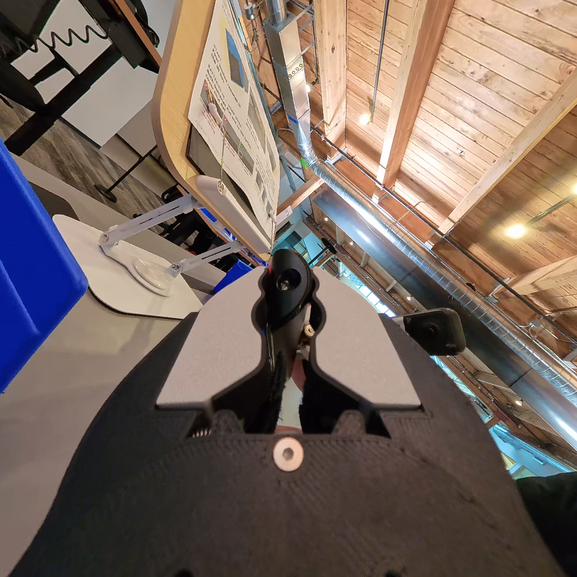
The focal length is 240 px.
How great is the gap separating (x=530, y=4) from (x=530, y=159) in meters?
1.193

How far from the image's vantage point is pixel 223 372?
70mm

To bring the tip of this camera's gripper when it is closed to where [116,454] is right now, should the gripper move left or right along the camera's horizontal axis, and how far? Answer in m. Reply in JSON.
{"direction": "left", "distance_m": 0.038}

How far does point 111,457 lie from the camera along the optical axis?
0.052 meters

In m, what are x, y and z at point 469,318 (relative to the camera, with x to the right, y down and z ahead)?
(3.039, 0.507, 4.063)

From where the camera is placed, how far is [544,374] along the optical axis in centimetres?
326.6

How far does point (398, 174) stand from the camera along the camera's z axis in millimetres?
4057

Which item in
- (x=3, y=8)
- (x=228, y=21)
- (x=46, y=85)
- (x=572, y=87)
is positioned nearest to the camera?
(x=228, y=21)

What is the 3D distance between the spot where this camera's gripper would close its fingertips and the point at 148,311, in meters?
0.249

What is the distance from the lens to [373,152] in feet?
13.555

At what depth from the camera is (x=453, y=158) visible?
3007 millimetres

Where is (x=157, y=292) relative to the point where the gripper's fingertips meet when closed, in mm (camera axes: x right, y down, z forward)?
(-194, 17, 214)

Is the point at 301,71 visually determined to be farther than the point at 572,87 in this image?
Yes

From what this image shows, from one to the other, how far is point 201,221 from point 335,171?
3.019 meters

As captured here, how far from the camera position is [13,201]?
0.114 meters

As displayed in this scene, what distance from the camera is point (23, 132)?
1319 mm

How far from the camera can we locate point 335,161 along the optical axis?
15.587 feet

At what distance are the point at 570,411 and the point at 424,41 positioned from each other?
16.774 feet

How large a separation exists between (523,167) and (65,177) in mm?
4448

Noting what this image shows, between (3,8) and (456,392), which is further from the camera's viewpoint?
(3,8)

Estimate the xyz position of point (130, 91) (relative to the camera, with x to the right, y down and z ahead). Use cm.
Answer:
(-228.8, -285.9, 350.8)

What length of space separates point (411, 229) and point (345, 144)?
6.675 feet

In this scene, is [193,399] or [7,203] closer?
[193,399]

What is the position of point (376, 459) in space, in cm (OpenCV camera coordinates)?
(1.8, 3.4, 4.8)

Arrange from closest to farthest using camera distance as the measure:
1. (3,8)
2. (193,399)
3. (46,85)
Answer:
1. (193,399)
2. (3,8)
3. (46,85)

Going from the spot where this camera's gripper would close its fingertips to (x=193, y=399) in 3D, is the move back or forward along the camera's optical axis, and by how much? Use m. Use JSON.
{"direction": "back", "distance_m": 0.080}

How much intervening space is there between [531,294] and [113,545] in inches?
197.09
